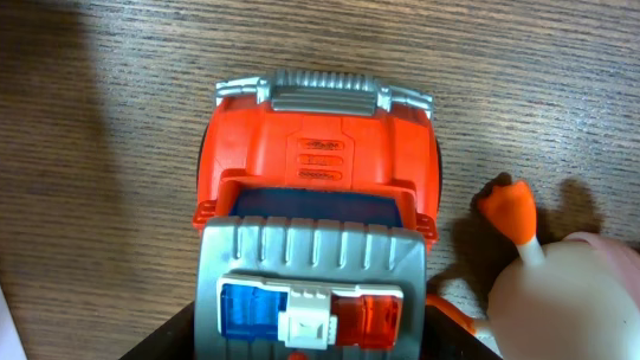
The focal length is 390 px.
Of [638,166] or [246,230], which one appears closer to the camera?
[246,230]

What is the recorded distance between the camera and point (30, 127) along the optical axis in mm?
125

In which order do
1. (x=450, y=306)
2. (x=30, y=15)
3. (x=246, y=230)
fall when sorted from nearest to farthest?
1. (x=246, y=230)
2. (x=30, y=15)
3. (x=450, y=306)

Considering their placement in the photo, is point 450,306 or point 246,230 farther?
point 450,306

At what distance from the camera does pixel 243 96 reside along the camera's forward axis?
0.089 metres

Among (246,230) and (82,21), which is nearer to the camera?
(246,230)

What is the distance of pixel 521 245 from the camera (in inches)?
4.70

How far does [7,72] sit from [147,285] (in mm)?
85

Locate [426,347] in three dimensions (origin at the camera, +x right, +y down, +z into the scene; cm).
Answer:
(2.3, 3.6, 8.2)

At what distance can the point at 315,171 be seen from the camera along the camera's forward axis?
79 mm

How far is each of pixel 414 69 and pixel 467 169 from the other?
0.125 feet

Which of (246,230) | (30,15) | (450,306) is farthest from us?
(450,306)

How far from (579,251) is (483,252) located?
3.0 centimetres

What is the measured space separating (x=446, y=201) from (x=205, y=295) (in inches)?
3.58

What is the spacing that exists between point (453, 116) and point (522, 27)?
3.2 centimetres

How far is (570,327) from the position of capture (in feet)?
0.341

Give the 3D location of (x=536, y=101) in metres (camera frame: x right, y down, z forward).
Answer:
(0.068, -0.025, 0.119)

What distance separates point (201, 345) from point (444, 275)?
9.9 centimetres

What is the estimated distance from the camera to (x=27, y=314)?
0.498 feet

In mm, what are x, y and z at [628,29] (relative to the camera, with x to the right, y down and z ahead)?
(91, -45, 112)

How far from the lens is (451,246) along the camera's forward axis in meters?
0.138

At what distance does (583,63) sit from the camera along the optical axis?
0.115 m

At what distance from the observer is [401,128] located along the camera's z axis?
84 mm
